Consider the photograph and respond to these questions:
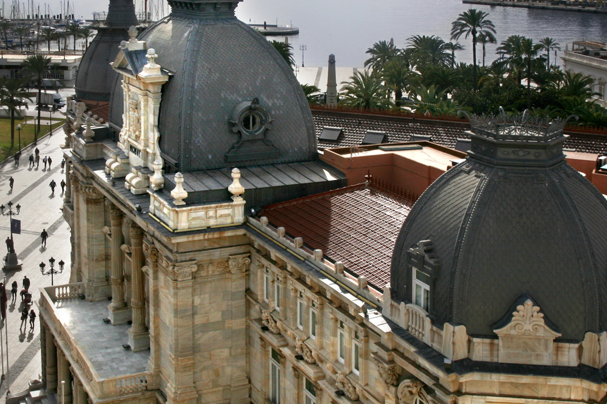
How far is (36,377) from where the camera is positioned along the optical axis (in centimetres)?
5391

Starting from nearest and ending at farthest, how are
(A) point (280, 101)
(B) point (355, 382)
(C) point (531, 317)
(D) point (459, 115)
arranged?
1. (C) point (531, 317)
2. (B) point (355, 382)
3. (A) point (280, 101)
4. (D) point (459, 115)

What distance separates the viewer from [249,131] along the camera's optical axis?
40370mm

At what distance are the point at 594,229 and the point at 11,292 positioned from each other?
4975cm

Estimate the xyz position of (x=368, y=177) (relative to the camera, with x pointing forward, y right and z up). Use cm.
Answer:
(4140, 284, 109)

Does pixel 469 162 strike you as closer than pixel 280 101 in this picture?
Yes

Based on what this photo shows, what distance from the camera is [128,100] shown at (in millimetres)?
42875

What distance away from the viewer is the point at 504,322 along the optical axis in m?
24.1

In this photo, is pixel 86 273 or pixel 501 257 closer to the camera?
pixel 501 257

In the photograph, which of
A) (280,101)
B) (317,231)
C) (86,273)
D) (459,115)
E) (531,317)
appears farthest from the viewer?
(459,115)

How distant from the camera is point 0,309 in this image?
60.0 m

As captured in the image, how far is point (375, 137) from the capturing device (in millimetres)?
50022

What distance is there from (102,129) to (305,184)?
46.6 feet

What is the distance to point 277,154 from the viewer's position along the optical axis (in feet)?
135

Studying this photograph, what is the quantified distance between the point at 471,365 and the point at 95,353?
23.0m

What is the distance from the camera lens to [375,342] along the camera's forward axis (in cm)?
2707

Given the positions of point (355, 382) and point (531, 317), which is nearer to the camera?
point (531, 317)

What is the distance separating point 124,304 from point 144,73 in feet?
40.7

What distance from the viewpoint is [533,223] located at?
2477 centimetres

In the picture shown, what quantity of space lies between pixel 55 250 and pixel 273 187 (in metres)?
42.9

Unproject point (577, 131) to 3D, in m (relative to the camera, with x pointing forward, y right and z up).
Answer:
(56.50, 16.23, 4.16)

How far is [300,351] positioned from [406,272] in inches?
344

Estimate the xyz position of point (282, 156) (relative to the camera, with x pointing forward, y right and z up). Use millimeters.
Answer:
(41252, -922, 1998)
